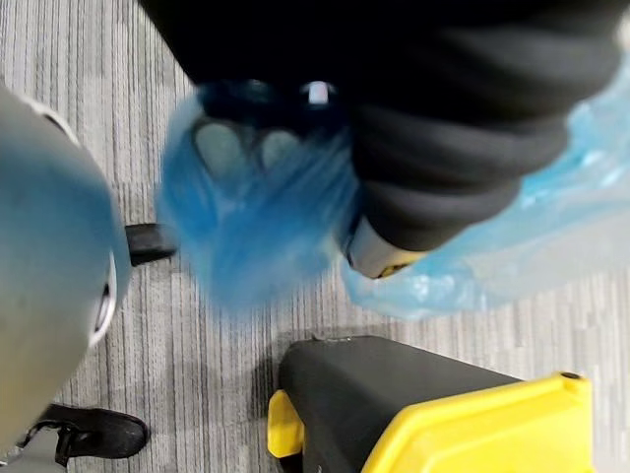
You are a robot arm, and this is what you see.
Prompt: What's the distance to the spot at pixel (304, 337) from the camera position?
1) 64.5 cm 2) 101.8 cm 3) 160.6 cm 4) 253.6 cm
Response: 1

Prompt: What's the distance to the spot at pixel (39, 149) from the camera position?
1) 3.5 cm 2) 6.9 cm 3) 13.4 cm 4) 1.8 cm
Response: 3

Prompt: What's the distance to the spot at pixel (354, 257) from the camera position?
1) 16.8 cm 2) 10.6 cm 3) 26.7 cm 4) 6.6 cm
Response: 2

Prompt: What's the distance to the spot at pixel (65, 203) from the camera position?
1) 3.1 cm 2) 6.7 cm 3) 14.2 cm
Response: 3

Prompt: What's the distance to the spot at pixel (89, 120) from the camera position?
1) 50.7 cm 2) 177.7 cm 3) 94.9 cm 4) 332.6 cm
Response: 1

Prompt: What's the distance to the spot at pixel (615, 353) from the camera position?
1) 177.6 cm 2) 126.5 cm 3) 249.3 cm
Response: 2

Prompt: Has the spot at pixel (229, 372) got more than 30 cm of space between it and the camera?
1) No 2) Yes
Response: 2

Prompt: What's the as-the-crow-flies distance from the spot at pixel (89, 120) to the spot at pixel (65, 203)?
1) 49.6 cm 2) 25.8 cm
Response: 1

